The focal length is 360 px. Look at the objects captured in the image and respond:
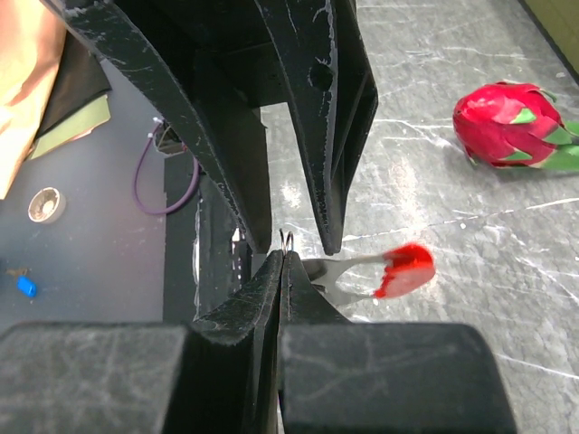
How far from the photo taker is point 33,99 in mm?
706

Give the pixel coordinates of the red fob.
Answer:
(403, 269)

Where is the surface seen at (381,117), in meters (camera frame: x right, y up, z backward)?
(0.126, 0.145, -0.525)

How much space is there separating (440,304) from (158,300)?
0.37 meters

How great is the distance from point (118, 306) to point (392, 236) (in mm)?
400

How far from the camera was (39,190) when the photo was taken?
0.65m

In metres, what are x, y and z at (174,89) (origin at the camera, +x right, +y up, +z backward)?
(-0.043, 0.045, -0.126)

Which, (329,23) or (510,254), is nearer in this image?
(329,23)

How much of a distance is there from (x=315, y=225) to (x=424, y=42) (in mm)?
345

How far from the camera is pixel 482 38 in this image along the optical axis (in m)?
0.53

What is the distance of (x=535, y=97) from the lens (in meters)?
0.38

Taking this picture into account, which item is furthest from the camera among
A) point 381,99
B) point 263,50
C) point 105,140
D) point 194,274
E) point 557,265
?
point 105,140

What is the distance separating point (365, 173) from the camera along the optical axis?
497mm

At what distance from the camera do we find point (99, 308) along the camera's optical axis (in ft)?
1.70

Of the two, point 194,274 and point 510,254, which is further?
point 194,274

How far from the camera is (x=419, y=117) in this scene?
509 millimetres

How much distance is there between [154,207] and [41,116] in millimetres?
372

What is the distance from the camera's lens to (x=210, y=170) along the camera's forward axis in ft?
0.49
